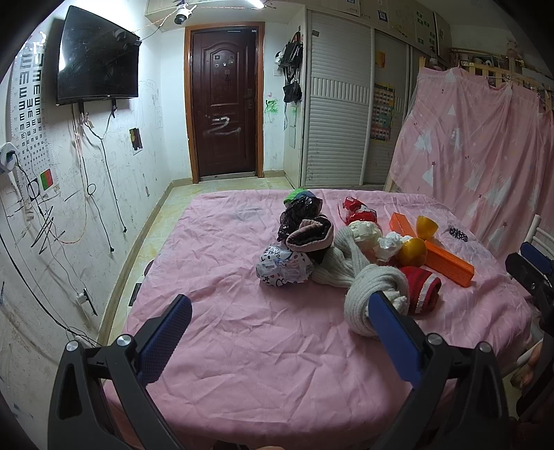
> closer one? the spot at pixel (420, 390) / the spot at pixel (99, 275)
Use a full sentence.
The spot at pixel (420, 390) and the spot at pixel (99, 275) differ in depth, and the closer of them is the spot at pixel (420, 390).
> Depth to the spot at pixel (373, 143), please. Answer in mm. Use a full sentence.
Seen from the camera, the spot at pixel (373, 143) lies at a depth of 2072 millimeters.
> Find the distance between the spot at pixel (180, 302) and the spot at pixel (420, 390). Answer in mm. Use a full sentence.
The spot at pixel (420, 390) lies at a distance from the spot at pixel (180, 302) of about 112 millimeters.
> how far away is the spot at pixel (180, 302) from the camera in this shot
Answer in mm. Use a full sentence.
The spot at pixel (180, 302) appears at a camera distance of 99 millimeters.
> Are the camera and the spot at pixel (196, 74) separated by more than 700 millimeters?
yep
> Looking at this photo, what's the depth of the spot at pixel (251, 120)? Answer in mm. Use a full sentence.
The depth at the spot at pixel (251, 120) is 2307 millimeters.
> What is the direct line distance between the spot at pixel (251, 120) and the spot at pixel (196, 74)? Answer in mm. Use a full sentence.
The distance separating the spot at pixel (251, 120) and the spot at pixel (196, 74) is roughly 935 millimeters.
